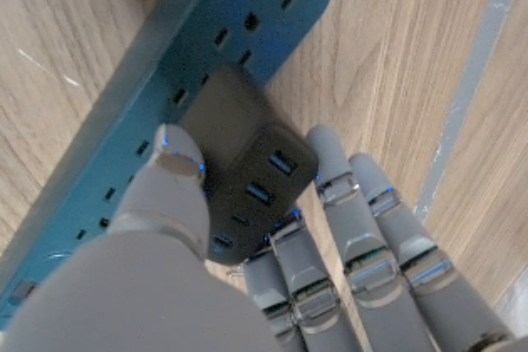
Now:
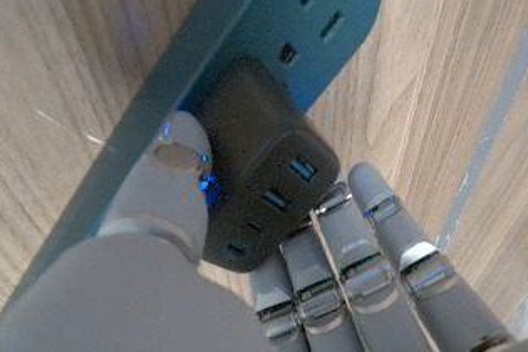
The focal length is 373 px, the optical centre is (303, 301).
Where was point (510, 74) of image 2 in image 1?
[477, 45]
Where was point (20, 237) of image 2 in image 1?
[7, 171]
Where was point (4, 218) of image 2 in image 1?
out of view
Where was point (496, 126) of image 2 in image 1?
[467, 97]
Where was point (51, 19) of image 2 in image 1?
out of view
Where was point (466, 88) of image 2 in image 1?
[433, 55]
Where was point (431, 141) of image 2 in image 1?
[401, 108]
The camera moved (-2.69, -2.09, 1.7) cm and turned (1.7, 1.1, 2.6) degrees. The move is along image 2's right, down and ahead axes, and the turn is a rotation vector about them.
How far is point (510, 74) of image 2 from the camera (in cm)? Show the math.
Same point in image 1: (477, 45)
Lens distortion: small, but non-square pixels can throw off triangulation
Estimated depth ≈ 23.1 cm
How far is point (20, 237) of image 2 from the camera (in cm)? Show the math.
Same point in image 1: (7, 171)
Lens distortion: small, but non-square pixels can throw off triangulation
Estimated depth ≈ 16.9 cm
